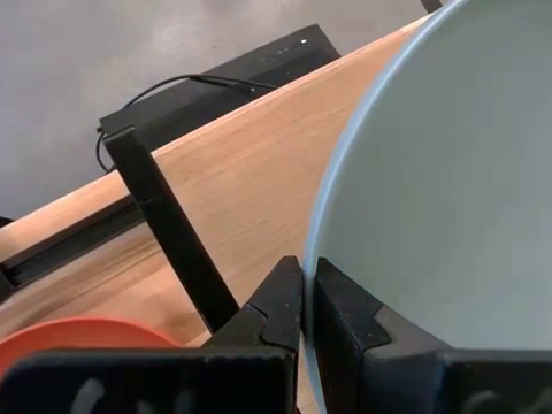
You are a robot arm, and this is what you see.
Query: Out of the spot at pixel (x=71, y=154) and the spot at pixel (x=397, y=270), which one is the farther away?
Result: spot at pixel (x=71, y=154)
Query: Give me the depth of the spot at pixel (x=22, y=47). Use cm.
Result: 109.7
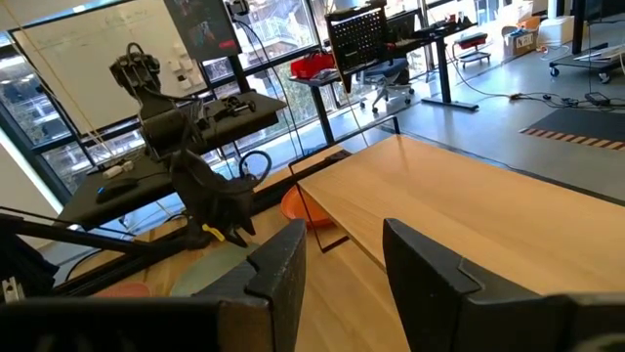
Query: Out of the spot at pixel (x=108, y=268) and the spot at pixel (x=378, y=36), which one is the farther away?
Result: spot at pixel (x=378, y=36)
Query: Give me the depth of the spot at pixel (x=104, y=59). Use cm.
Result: 274.9
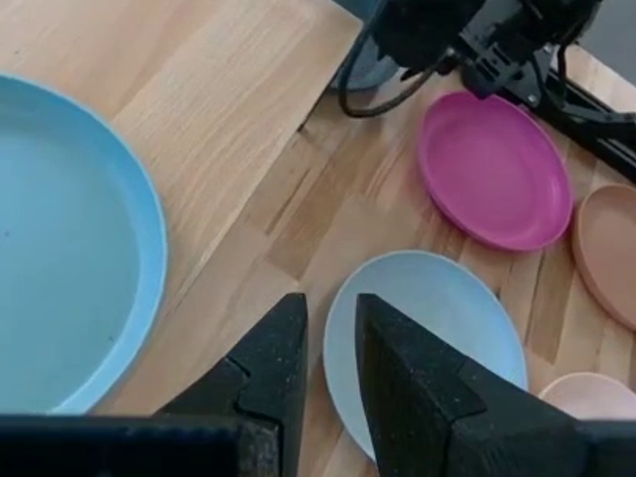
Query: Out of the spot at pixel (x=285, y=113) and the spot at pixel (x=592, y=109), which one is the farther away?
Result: spot at pixel (x=592, y=109)
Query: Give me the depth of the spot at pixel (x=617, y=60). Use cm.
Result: 251.3
